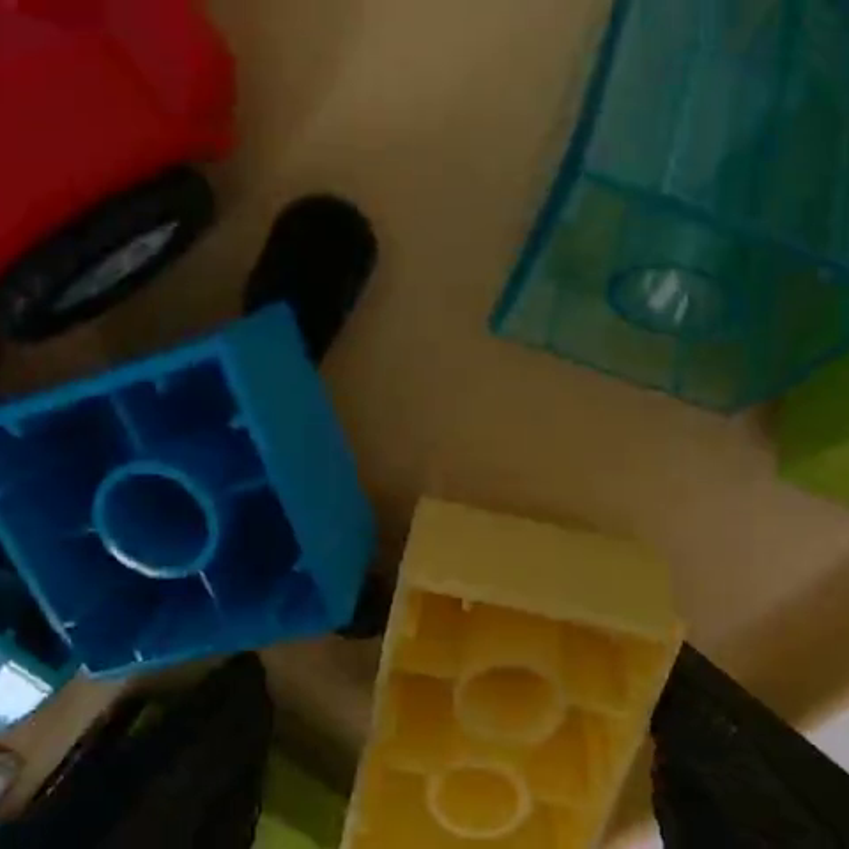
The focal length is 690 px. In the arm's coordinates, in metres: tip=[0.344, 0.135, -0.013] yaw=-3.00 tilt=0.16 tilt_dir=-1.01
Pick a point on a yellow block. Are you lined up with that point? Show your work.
Yellow block: at (487, 710)
Going straight down, the gripper lands at: (460, 681)
Error right in the image ≈ 0.004 m
Error up in the image ≈ 0.007 m (measured parallel to the ground, though from here the point appears below the landing spot)
Image right, in the arm's axes = (cos(yaw), sin(yaw)) = (cos(-3.00), sin(-3.00)) = (-0.990, -0.141)
Image up, in the arm's axes = (-sin(yaw), cos(yaw)) = (0.141, -0.990)
Move = error right × image right + error up × image up = 0.004 × (-0.990, -0.141) + 0.007 × (0.141, -0.990) = (-0.003, -0.007) m
Goal = tip + move = (0.344, 0.135) + (-0.003, -0.007) = (0.341, 0.128) m
Distance to move = √((-0.003)² + (-0.007)²) = 0.008 m
Lined up (within 0.02 m)? 0.008 < 0.02, so yes
